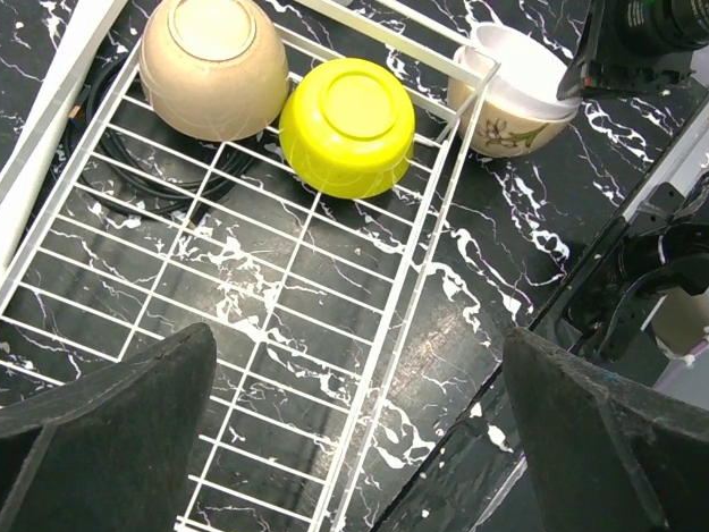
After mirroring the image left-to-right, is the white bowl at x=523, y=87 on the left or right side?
left

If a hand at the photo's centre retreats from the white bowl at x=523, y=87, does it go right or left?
left

